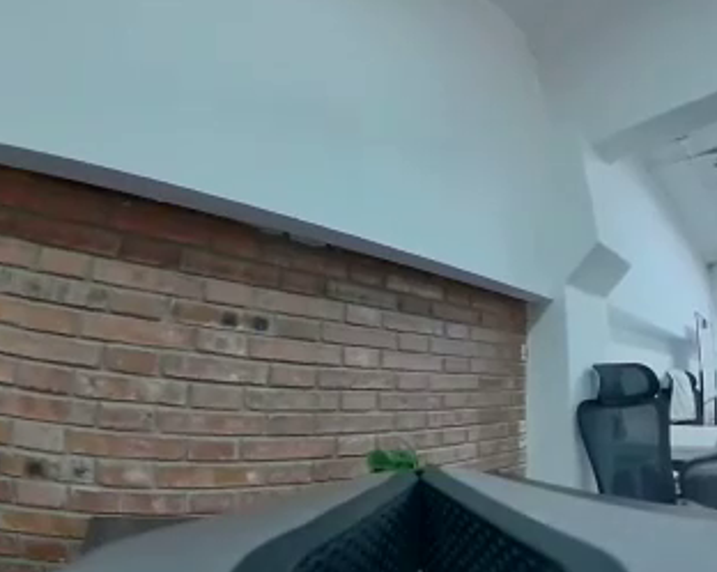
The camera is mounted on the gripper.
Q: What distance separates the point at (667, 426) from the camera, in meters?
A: 1.019 m.
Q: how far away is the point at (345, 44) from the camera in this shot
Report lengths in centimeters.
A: 89.8 cm.
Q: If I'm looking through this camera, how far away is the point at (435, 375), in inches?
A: 40.1 in.
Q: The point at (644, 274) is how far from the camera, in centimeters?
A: 180.6 cm.
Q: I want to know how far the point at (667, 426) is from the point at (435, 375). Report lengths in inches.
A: 41.2 in.
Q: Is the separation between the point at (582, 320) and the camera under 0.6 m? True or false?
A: False.
